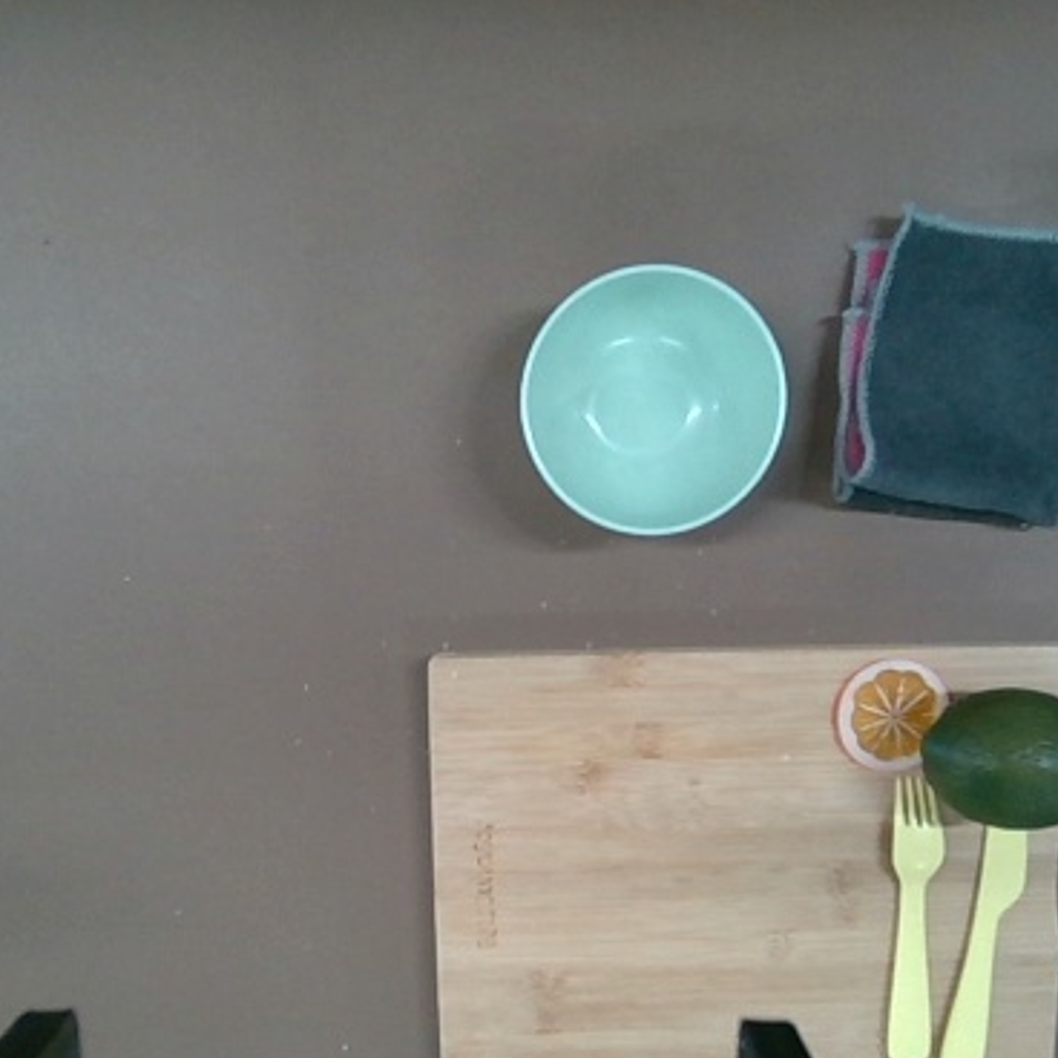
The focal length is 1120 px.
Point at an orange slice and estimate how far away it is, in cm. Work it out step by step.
Position in the image: (892, 700)
Edge pixels: (863, 762), (911, 661)
Apparent span = sqrt((911 - 863)^2 + (762 - 661)^2) = 112 px
Actual span: about 5.6 cm
Depth = focal length * actual span / apparent span = 1120 * 5.6 / 112 = 56.0 cm
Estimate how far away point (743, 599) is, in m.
0.57
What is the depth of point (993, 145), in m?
0.53
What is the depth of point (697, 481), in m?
0.53
